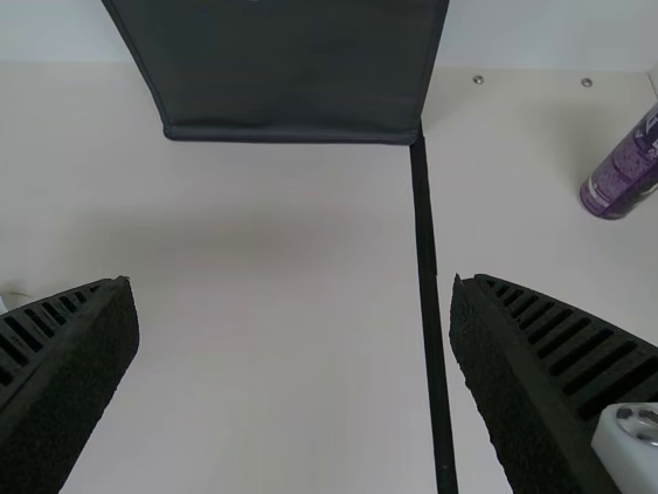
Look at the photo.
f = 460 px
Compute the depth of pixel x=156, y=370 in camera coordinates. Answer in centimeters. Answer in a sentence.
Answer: Seen from the camera, pixel x=156, y=370 lies at a depth of 42.5 centimeters.
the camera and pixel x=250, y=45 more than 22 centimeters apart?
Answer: yes
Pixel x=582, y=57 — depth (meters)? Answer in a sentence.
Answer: The distance between the lens and pixel x=582, y=57 is 0.592 meters.
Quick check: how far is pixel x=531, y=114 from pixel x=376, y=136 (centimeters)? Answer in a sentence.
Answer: Going straight from pixel x=531, y=114 to pixel x=376, y=136 covers 20.1 centimeters.
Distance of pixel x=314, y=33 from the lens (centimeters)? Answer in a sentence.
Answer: Along the camera's viewing axis, pixel x=314, y=33 is 42.4 centimeters out.
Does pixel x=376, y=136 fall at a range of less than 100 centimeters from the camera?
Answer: yes
